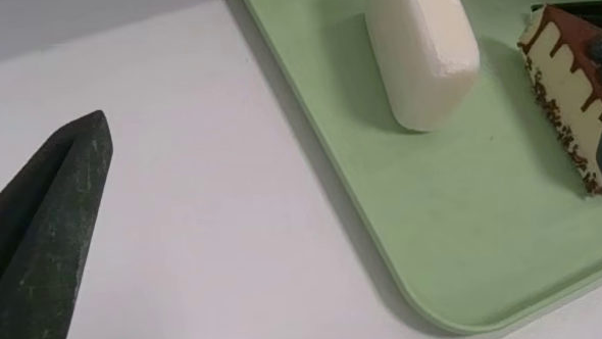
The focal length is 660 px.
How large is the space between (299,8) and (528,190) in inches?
6.23

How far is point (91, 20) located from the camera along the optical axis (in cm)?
35.3

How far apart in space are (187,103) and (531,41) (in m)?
0.19

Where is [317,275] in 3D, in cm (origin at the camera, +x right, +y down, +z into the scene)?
(0.8, 4.8, 30.1)

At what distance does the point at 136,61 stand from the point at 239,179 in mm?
87

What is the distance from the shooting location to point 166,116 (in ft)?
1.08

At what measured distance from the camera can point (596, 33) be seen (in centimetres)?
32.9

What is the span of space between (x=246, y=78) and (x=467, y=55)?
117 millimetres

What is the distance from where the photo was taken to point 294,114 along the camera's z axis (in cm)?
34.0

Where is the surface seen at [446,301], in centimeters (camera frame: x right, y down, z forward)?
(6.6, 6.0, 30.0)

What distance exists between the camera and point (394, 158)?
0.33 m

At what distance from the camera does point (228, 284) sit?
29.4 centimetres

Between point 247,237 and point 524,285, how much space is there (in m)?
0.13

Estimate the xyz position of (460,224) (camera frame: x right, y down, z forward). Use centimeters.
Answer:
(7.7, 2.6, 31.9)

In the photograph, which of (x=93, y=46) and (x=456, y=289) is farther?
(x=93, y=46)

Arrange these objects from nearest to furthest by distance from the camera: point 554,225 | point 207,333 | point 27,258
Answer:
point 27,258 < point 207,333 < point 554,225

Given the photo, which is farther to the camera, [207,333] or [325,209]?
[325,209]

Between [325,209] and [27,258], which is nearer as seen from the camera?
[27,258]

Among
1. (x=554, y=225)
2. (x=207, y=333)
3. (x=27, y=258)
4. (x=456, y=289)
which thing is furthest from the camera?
(x=554, y=225)

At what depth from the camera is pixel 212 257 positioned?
0.982 ft

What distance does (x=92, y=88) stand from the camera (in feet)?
1.09

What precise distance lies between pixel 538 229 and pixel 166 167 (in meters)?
0.18

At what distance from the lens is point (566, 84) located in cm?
33.2
